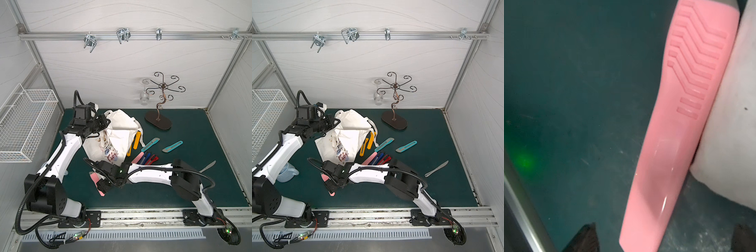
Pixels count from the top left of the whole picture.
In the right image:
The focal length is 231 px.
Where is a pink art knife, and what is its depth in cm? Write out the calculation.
Location: (680, 120)
Endpoints: (654, 106), (706, 123)
Size in pixels = √((706 - 654)² + (123 - 106)²) = 55 px
Real size ≈ 2.8 cm
Distance from the camera = focal length × real size / size in pixels = 231 × 2.8 / 55 = 11.8 cm
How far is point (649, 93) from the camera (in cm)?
13.8
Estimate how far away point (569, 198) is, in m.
0.155
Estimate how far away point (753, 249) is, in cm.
7.6
